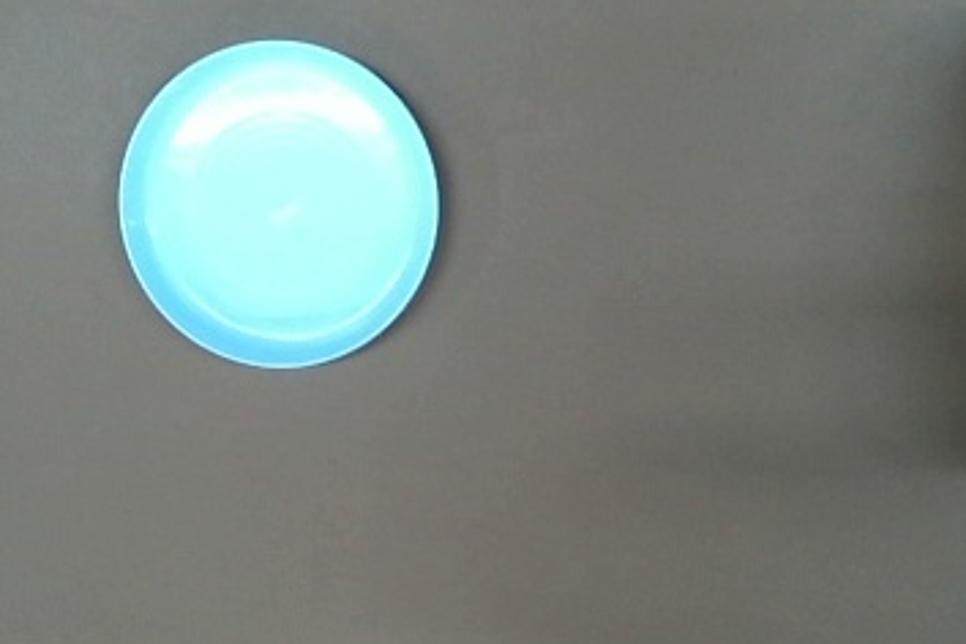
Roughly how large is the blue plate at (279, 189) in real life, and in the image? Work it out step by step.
True span: about 18.5 cm
Opposite edges: (279, 42), (279, 367)
Span in pixels = 367 - 42 = 325 px
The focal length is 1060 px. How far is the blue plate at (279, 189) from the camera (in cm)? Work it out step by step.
Distance = focal length * true span / span in pixels = 1060 * 18.5 / 325 = 60.3 cm
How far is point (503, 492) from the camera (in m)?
0.63
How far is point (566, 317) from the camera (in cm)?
61.4
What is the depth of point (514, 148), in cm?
60.2
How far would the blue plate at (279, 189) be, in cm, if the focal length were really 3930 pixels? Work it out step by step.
Distance = focal length * true span / span in pixels = 3930 * 18.5 / 325 = 223.7 cm
